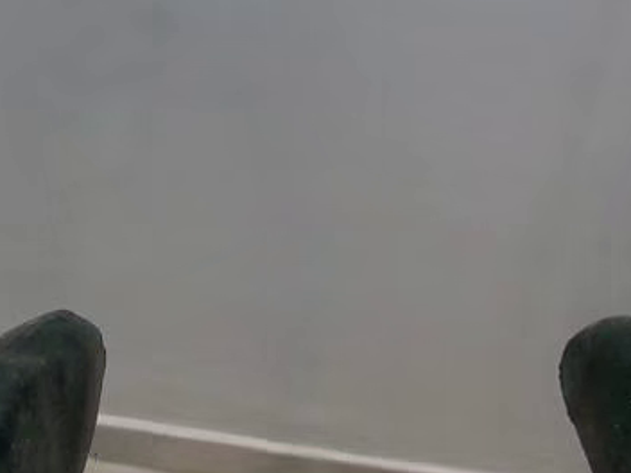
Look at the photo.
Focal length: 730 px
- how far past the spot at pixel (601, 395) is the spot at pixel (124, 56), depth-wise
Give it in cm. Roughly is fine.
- About 75 cm
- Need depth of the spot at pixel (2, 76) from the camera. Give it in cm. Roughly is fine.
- About 85 cm
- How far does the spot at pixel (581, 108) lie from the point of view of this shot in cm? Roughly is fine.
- About 84 cm
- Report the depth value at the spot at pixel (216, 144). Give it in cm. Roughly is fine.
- About 87 cm
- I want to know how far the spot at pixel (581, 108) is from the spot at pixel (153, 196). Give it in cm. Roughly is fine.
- About 51 cm
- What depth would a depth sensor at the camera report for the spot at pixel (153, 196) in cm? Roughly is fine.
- About 90 cm
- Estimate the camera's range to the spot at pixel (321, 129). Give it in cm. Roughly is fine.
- About 86 cm
